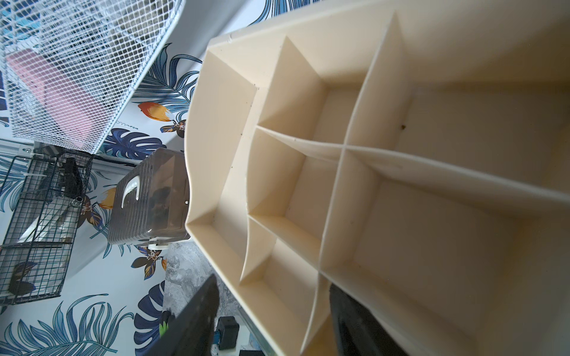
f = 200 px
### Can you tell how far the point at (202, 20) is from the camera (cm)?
32.3 cm

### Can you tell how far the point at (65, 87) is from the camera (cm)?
27.3 cm

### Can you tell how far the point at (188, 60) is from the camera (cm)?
38.9 cm

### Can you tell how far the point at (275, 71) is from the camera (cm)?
11.9 cm

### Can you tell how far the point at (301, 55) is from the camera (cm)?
12.5 cm

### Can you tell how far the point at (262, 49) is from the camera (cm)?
13.8 cm

